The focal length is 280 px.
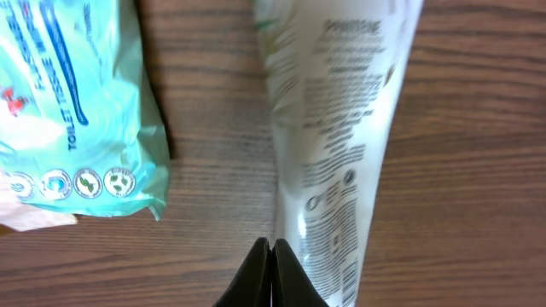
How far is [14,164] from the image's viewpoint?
0.122 m

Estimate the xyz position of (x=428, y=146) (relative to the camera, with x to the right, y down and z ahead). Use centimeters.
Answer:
(8.4, -0.3, 14.6)

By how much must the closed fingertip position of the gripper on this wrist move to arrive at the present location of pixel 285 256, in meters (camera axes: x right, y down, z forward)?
(0.004, -0.006, -0.017)

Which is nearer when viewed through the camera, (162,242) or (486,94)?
(486,94)

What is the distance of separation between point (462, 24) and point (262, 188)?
0.125 metres

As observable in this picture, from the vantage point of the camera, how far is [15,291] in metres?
0.216

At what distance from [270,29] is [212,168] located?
0.080m

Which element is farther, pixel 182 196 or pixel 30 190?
pixel 182 196

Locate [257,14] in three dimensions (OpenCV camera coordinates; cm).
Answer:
(-0.6, -6.0, 12.0)

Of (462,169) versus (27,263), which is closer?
(462,169)

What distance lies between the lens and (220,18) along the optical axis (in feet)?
0.398

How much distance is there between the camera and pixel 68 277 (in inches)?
8.12

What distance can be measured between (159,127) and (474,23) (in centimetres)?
15.0

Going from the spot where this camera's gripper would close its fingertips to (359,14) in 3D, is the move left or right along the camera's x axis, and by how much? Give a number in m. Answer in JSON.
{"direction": "right", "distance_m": 0.036}

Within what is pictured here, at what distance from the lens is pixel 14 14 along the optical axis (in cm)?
10.1

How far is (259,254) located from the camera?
0.260 feet

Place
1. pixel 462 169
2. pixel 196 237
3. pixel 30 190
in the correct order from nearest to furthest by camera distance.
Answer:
pixel 30 190 < pixel 462 169 < pixel 196 237

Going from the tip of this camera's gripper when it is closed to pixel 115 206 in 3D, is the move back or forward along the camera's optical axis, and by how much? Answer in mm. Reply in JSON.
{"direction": "forward", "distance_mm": 35}

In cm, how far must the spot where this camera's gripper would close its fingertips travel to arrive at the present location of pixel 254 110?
7.3

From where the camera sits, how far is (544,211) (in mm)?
162

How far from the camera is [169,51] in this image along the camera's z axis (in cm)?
12.9

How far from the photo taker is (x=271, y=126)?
0.473 feet

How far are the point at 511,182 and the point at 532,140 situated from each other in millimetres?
27

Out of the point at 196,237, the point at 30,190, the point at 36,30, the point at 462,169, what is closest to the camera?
the point at 36,30

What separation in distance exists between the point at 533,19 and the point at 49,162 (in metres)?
0.221

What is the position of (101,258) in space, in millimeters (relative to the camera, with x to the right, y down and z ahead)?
(-121, 76, 196)

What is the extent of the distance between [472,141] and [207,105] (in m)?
0.139
